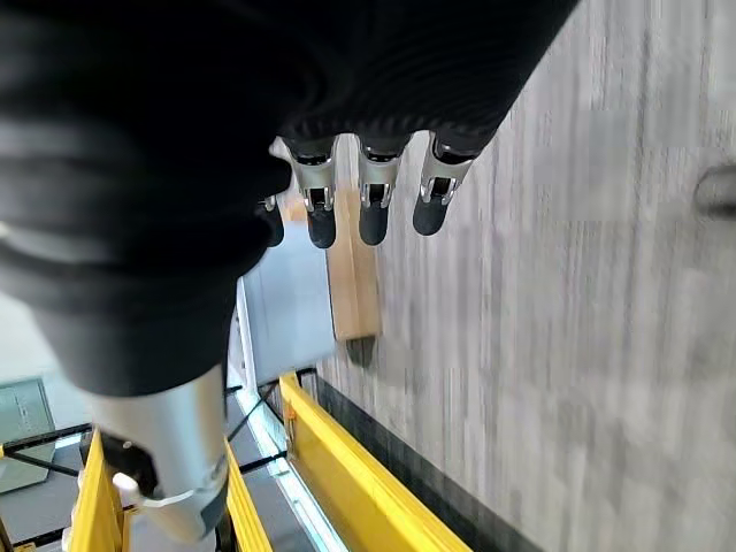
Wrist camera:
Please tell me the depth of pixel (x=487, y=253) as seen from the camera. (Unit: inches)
About 25.2 in.
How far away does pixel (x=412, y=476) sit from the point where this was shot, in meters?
0.996 m or so.
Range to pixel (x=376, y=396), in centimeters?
Close to 110.2 cm.
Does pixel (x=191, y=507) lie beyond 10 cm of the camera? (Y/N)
N
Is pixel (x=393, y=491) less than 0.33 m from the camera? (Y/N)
N
